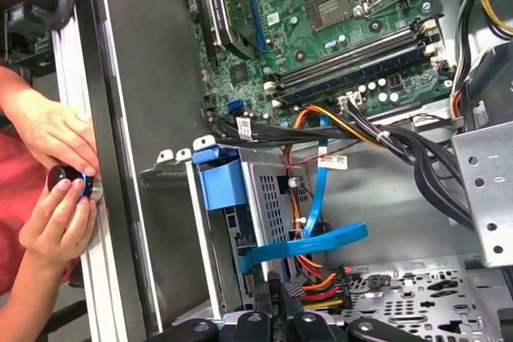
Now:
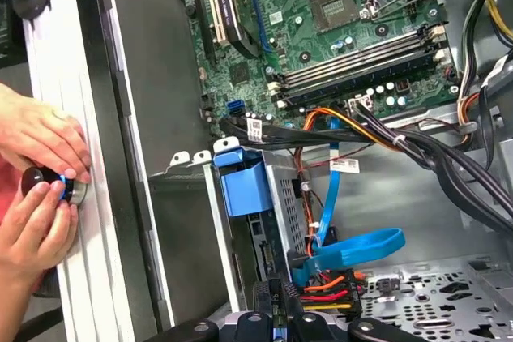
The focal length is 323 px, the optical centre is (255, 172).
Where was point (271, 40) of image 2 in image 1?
[268, 40]
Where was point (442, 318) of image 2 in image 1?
[418, 314]
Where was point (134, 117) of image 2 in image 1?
[125, 118]
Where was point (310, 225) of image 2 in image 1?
[297, 220]
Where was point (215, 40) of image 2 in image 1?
[215, 43]
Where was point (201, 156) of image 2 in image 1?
[182, 153]
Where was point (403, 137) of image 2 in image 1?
[387, 133]
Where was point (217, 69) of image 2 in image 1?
[219, 70]
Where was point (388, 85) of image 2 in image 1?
[380, 81]
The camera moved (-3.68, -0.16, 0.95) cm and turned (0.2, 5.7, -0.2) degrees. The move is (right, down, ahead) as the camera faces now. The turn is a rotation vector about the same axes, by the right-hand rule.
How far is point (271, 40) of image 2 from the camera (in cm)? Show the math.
Same point in image 1: (268, 40)
Lens distortion: small
With the camera's turn undone = (268, 40) rotated by (-0.2, -5.7, 0.2) degrees = (236, 41)
Shift in x = 236 − 271 = -35 px
Pixels from centre = 236 − 255 = -19 px
Depth = (focal length × move right − pixels from centre × move ahead) / shift = (323 × (-3.68) − (-19) × 0.95) / (-35) = (-1188.64 − (-18.05)) / (-35) = -1170.59 / (-35) = 33.4 cm
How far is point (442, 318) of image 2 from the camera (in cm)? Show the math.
Same point in image 1: (418, 314)
Lens distortion: small
With the camera's turn undone = (418, 314) rotated by (-0.2, -5.7, 0.2) degrees = (379, 310)
Shift in x = 379 − 442 = -63 px
Pixels from centre = 379 − 255 = 124 px
Depth = (focal length × move right − pixels from centre × move ahead) / shift = (323 × (-3.68) − 124 × 0.95) / (-63) = (-1188.64 − 117.8) / (-63) = -1306.44 / (-63) = 20.7 cm
